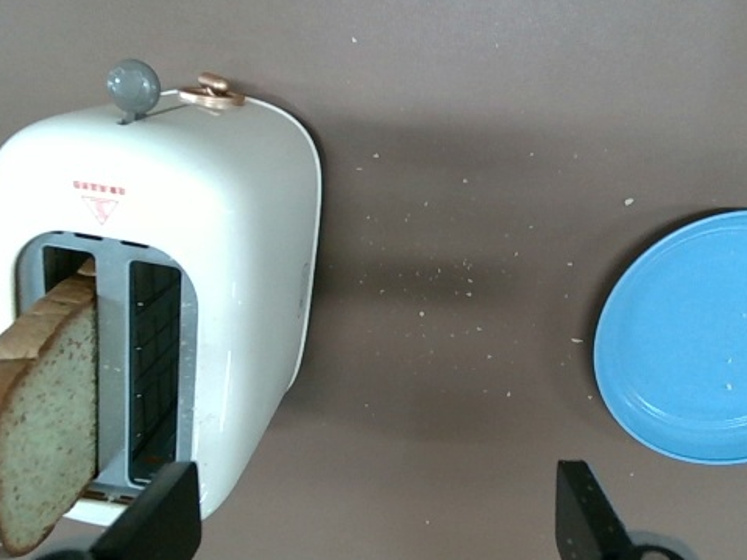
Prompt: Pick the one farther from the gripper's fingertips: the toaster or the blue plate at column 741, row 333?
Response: the blue plate

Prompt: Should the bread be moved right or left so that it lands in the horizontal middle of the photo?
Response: right

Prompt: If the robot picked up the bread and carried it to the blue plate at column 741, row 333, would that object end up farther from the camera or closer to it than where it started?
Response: farther

